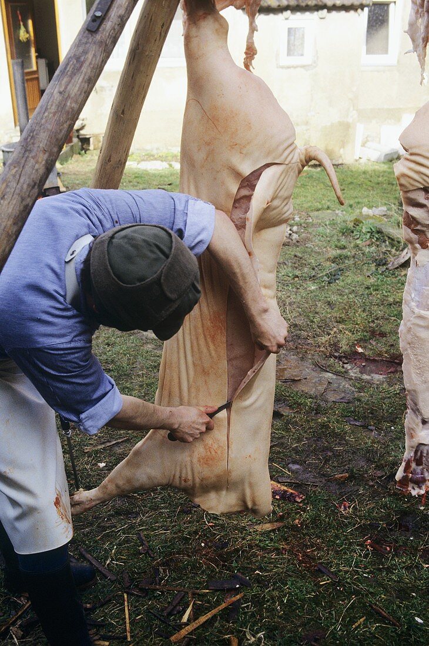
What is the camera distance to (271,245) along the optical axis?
2.64 meters

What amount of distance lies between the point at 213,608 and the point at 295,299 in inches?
155

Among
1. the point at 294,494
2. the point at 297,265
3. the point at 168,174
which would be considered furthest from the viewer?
the point at 168,174

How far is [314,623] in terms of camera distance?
2.65 meters

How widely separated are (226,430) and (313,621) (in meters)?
0.88

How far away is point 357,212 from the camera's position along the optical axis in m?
9.27

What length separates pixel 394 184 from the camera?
1101 centimetres

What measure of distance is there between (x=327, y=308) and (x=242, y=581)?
361 centimetres

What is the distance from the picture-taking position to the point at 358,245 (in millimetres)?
7863

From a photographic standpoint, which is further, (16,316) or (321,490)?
(321,490)

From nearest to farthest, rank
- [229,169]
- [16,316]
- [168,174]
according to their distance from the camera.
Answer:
1. [16,316]
2. [229,169]
3. [168,174]

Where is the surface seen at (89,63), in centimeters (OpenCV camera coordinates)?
(-39, -81, 199)

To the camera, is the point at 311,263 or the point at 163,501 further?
the point at 311,263

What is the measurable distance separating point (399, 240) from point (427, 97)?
324 inches

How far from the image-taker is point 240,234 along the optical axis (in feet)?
8.21

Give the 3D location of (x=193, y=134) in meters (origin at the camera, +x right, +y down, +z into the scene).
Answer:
(-0.08, -0.73, 2.46)

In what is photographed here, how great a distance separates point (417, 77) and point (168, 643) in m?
14.0

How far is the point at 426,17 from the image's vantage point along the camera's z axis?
3.08 meters

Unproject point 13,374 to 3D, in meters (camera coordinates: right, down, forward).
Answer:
(-0.70, 0.18, 2.21)

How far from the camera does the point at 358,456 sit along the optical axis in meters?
3.84

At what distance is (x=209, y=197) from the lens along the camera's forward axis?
252cm

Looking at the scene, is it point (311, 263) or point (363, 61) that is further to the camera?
point (363, 61)

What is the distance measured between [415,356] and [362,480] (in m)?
0.85
